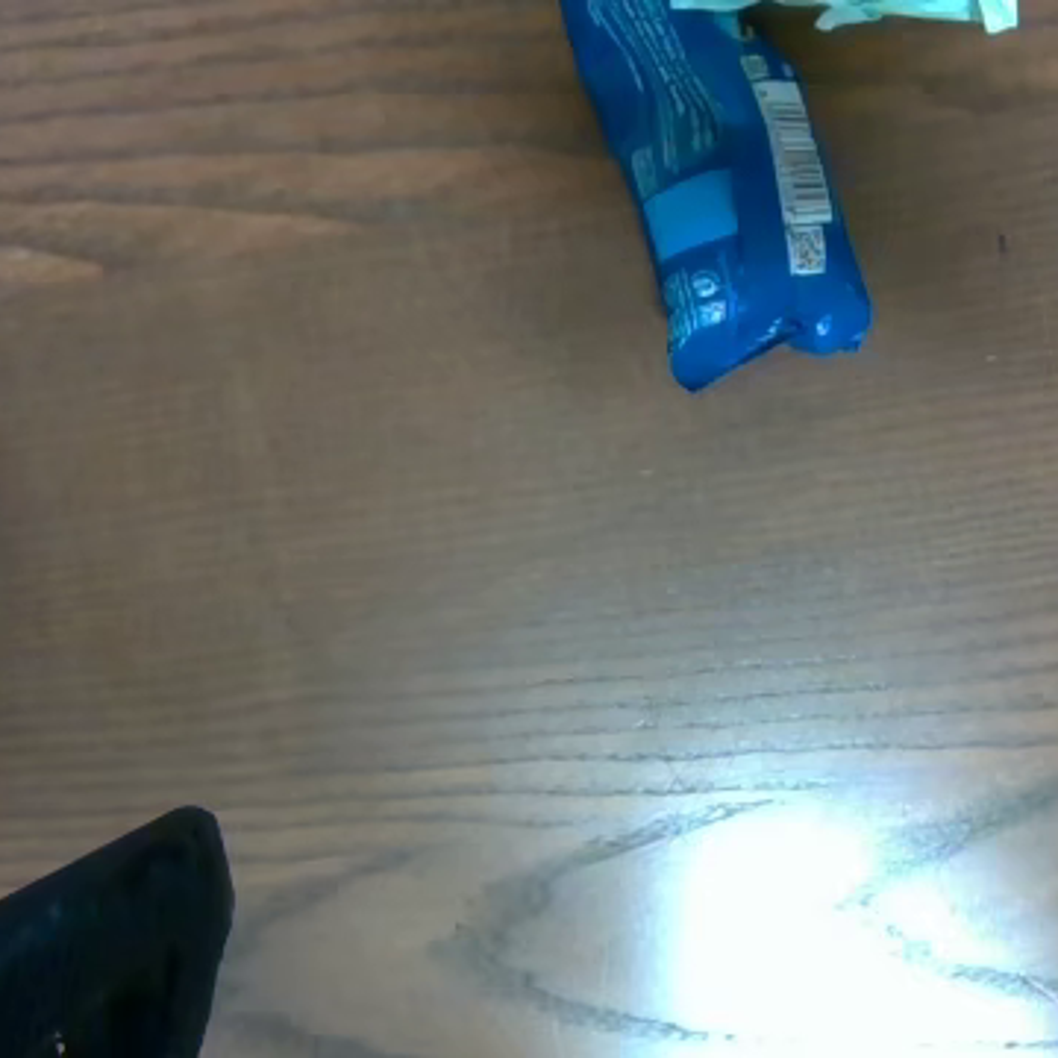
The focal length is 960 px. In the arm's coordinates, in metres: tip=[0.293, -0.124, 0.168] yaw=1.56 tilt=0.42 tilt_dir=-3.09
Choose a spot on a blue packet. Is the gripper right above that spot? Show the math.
Blue packet: at (712, 192)
Spot straight below the gripper: (688, 627)
Offset right in the image ≈ 0.005 m
Offset up in the image ≈ 0.111 m
Image right, in the arm's axes = (cos(yaw), sin(yaw)) = (cos(1.56), sin(1.56)) = (0.011, 1.000)
Image up, in the arm's axes = (-sin(yaw), cos(yaw)) = (-1.000, 0.011)
Move = offset right · image right + offset up · image up = 0.005 · (0.011, 1.000) + 0.111 · (-1.000, 0.011) = (-0.111, 0.006) m
New position = tip + move = (0.293, -0.124) + (-0.111, 0.006) = (0.182, -0.118) m
Length of the move = √((-0.111)² + 0.006²) = 0.111 m
Lined up (within 0.02 m)? 0.111 ≥ 0.02, so no
